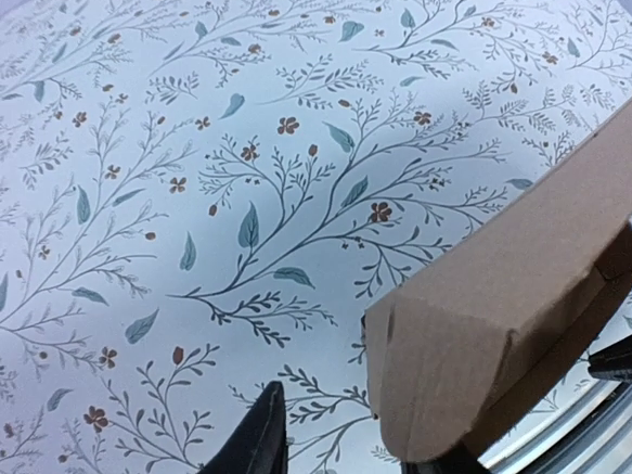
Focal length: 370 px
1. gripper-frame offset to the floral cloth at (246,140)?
74 millimeters to the left; 21 millimeters up; 202 millimeters forward
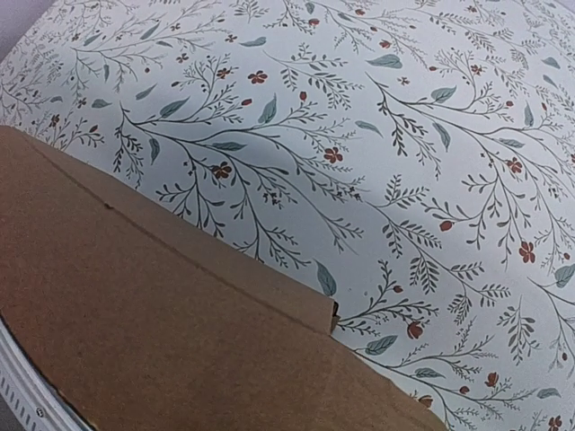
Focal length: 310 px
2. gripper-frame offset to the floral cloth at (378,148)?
70 millimeters to the right; 37 millimeters up; 168 millimeters forward
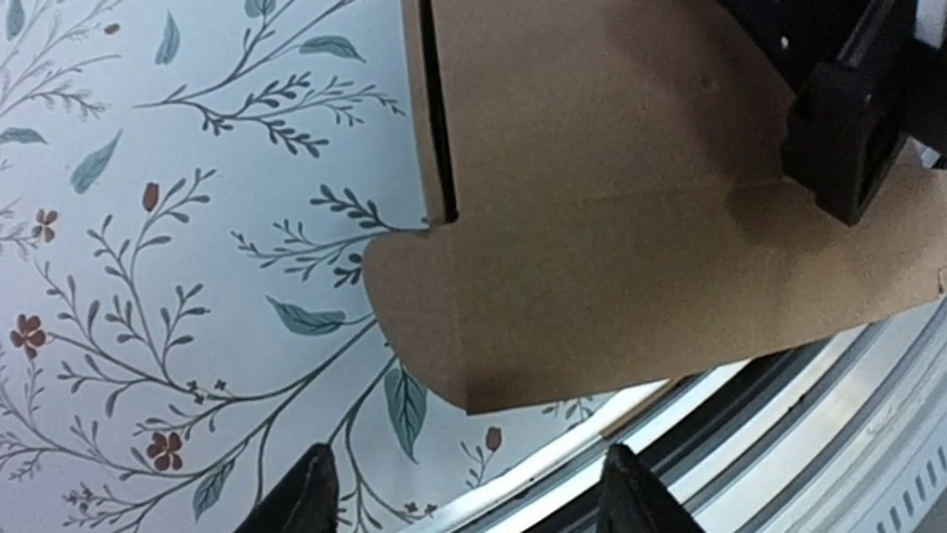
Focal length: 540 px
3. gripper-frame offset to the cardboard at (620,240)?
39 millimeters to the right; 19 millimeters up; 57 millimeters forward
